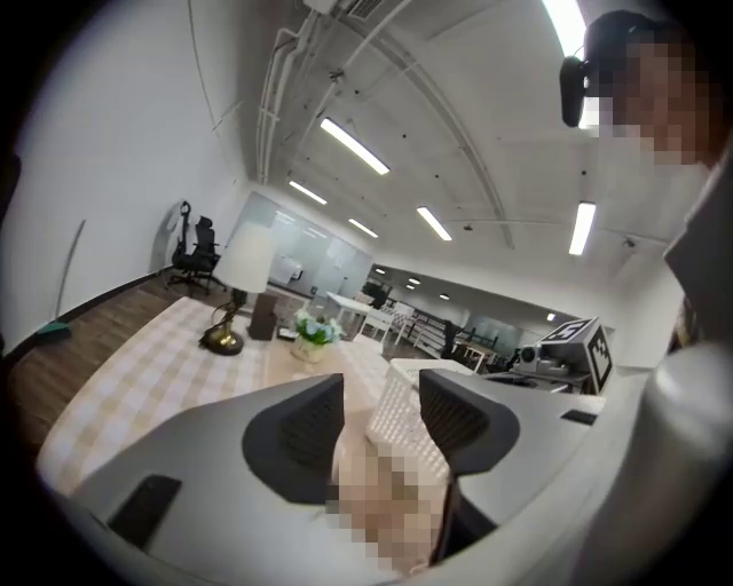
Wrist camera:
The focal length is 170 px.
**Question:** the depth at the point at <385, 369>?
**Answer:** I'd say 81.9 cm.

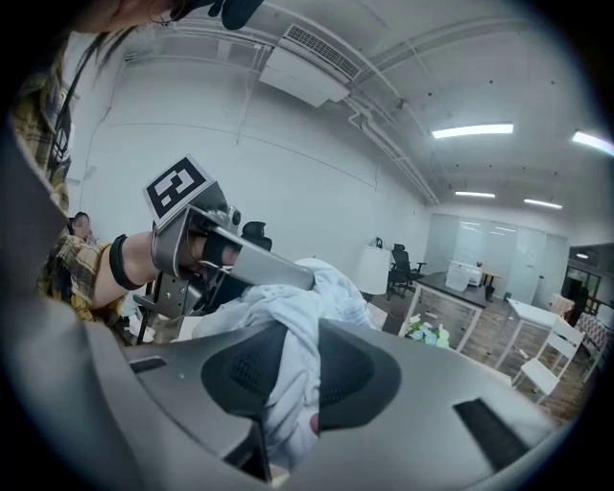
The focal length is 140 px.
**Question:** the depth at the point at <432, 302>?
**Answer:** I'd say 228.2 cm.

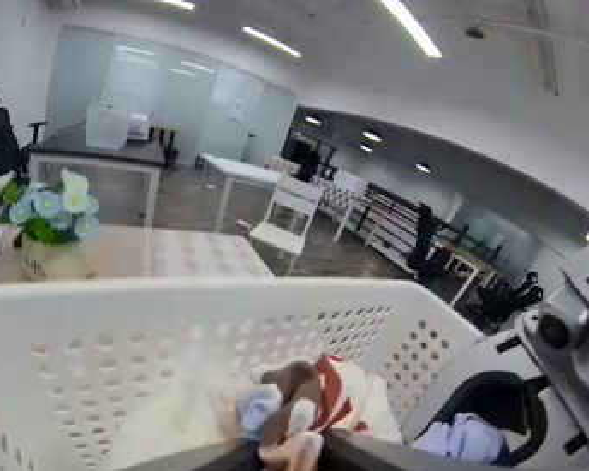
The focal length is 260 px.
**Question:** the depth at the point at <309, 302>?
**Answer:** I'd say 18.4 cm.

